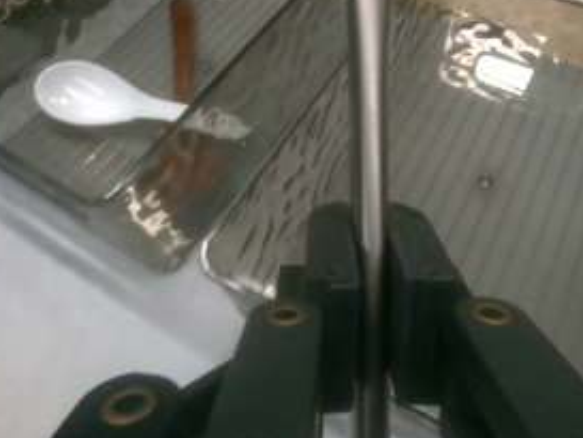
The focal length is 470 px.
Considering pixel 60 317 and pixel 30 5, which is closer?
pixel 60 317

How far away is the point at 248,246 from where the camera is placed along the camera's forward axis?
0.173 meters

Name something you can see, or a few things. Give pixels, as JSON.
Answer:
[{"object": "utensil", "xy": [366, 80]}]

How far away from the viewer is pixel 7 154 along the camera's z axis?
7.65 inches

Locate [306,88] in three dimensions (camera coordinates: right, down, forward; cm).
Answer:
(0.9, -7.8, 27.6)

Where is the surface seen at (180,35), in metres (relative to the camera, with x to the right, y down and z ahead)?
(-0.074, -0.124, 0.315)

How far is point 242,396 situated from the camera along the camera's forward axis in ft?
0.178

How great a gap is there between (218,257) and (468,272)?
0.428ft

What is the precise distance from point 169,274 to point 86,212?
0.065m

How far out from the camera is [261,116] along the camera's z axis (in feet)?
0.804

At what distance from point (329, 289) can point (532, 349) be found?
1.18 inches

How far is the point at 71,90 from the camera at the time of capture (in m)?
0.286

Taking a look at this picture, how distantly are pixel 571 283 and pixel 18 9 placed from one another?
1.095 ft

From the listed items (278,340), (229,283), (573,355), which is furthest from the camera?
(573,355)

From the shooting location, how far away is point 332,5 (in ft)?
0.841

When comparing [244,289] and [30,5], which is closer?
[244,289]

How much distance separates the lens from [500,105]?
274 millimetres

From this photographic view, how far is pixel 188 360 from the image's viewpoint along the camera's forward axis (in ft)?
0.736
